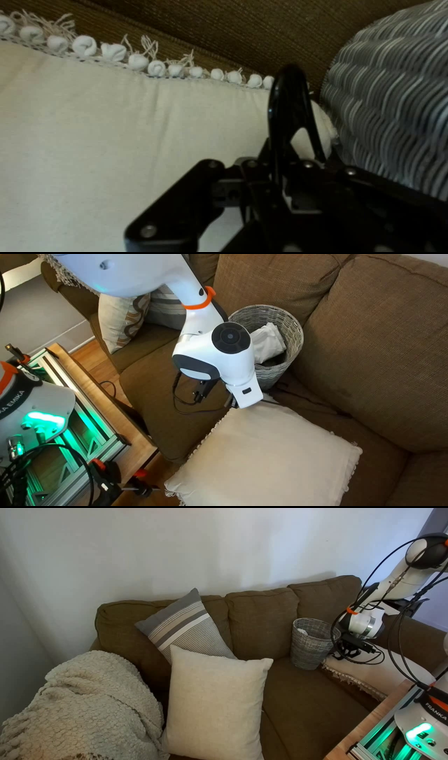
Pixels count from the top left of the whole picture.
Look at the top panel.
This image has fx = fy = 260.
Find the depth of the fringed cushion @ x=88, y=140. 16.6 cm or so.
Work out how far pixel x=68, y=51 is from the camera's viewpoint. 19.8 cm.
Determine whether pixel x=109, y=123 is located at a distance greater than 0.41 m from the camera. Nope
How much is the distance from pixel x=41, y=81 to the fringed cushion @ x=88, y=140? Roughly 5.4 cm.
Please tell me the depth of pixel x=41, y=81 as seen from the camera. Roughly 17.3 cm.
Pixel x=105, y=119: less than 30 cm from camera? Yep
